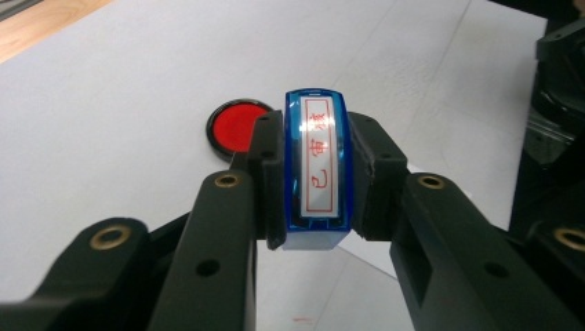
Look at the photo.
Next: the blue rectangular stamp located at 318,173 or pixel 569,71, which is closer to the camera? blue rectangular stamp located at 318,173
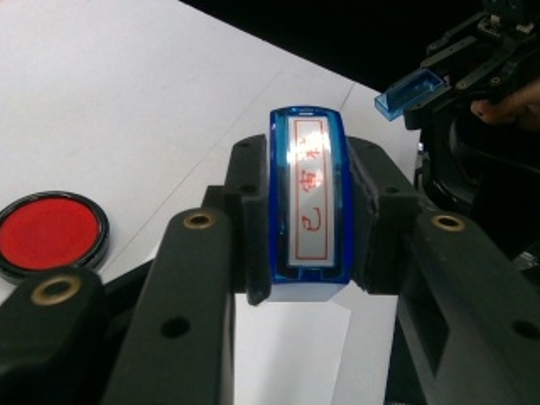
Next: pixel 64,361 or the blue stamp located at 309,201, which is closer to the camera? pixel 64,361
